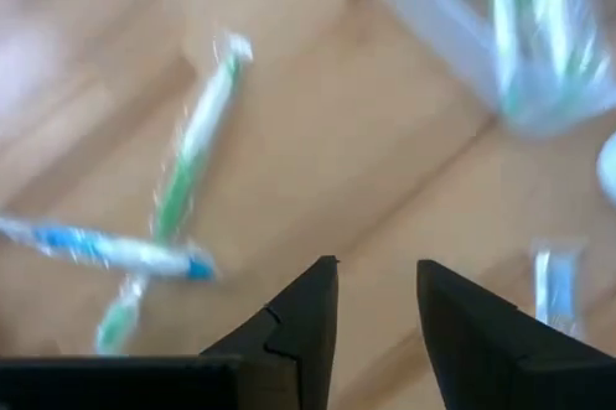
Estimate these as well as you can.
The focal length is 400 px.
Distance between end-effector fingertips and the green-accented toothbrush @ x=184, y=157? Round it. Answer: Looks like 17 centimeters.
